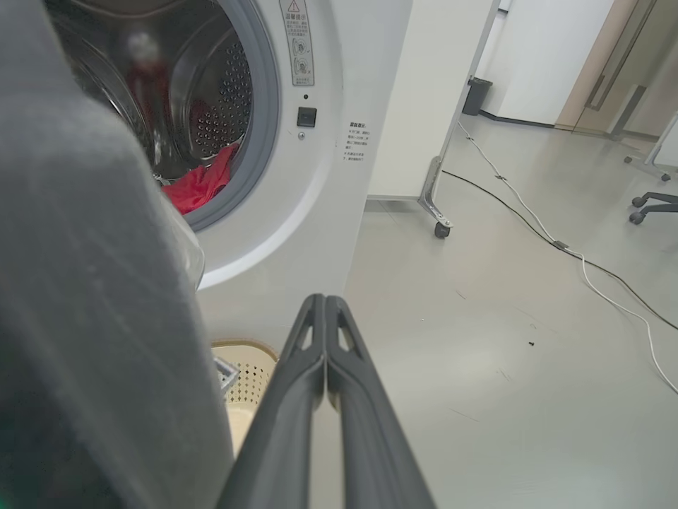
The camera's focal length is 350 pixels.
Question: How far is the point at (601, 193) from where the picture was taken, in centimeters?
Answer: 196.6 cm

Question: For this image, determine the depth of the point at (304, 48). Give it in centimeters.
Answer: 33.5 cm

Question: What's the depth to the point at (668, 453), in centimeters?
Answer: 67.8 cm

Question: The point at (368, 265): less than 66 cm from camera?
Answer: No

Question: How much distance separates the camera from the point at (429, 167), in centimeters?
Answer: 116.1 cm

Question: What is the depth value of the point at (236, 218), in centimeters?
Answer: 41.2 cm

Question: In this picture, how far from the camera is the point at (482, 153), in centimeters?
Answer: 207.4 cm

